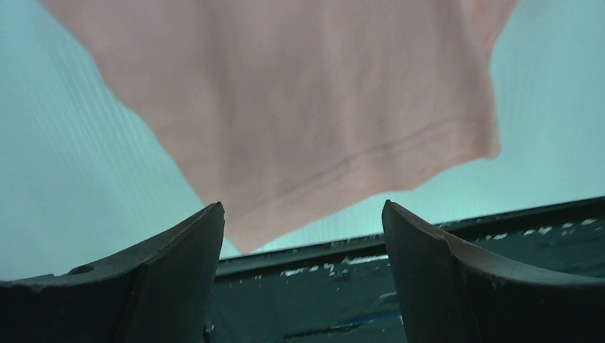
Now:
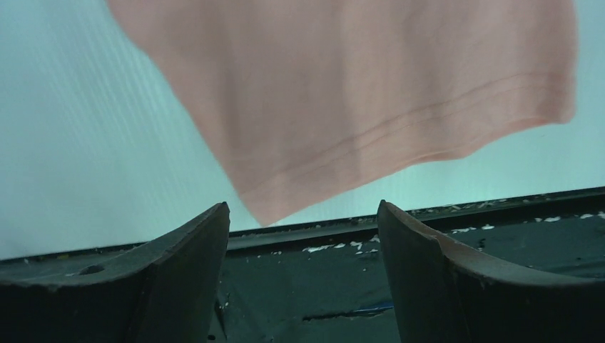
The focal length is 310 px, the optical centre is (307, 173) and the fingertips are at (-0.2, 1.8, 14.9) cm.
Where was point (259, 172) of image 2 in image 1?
[239, 206]
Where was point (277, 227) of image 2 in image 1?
[257, 254]
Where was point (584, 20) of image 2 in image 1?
[498, 78]
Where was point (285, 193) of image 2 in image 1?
[263, 223]
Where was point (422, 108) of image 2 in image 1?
[376, 148]
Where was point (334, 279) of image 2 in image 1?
[311, 299]
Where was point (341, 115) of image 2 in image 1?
[308, 155]
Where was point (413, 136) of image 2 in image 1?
[370, 171]
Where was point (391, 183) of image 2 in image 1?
[356, 211]
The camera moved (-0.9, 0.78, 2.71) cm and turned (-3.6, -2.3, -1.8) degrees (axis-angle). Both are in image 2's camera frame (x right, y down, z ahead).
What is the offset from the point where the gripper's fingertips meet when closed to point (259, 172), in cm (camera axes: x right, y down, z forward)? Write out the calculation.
Match in image 1: (239, 206)
Lens distortion: small
With the camera's turn undone = (239, 206) rotated by (3.6, 2.3, 1.8) degrees = (252, 184)
Parallax in y = 184 - 172 = 12 px
Pixels from centre = 184 - 173 = 11 px
Depth = (focal length * move down - pixels from centre * move ahead) / parallax = (310 * 0.78 - 11 * 2.71) / 12 = (241.8 - 29.81) / 12 = 211.99 / 12 = 17.7 cm
Right of the camera = (x - centre x) * depth / focal length = (259 - 307) * 17.7 / 310 = -2.7 cm
Down from the camera = (y - centre y) * depth / focal length = (172 - 173) * 17.7 / 310 = -0.1 cm
From the fingertips = (right, down, depth) - fingertips = (-2.7, -0.1, 17.7) - (-0.2, 1.8, 14.9) = (-2.5, -1.9, 2.8) cm
Would the fingertips close on that exact spot? no
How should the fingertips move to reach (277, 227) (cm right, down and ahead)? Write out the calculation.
Match in image 1: (257, 254)
Lens distortion: small
With the camera's turn undone = (257, 254) rotated by (3.6, 2.3, 1.8) degrees = (268, 232)
Parallax in x = 268 - 277 = -9 px, too small to triangulate
Estimated depth: about 19.6 cm
Right of the camera = (x - centre x) * depth / focal length = (277 - 307) * 19.6 / 310 = -1.9 cm
Down from the camera = (y - centre y) * depth / focal length = (227 - 173) * 19.6 / 310 = 3.4 cm
From the fingertips = (right, down, depth) - fingertips = (-1.9, 3.4, 19.6) - (-0.2, 1.8, 14.9) = (-1.7, 1.6, 4.7) cm
Would the fingertips close on that exact spot? no
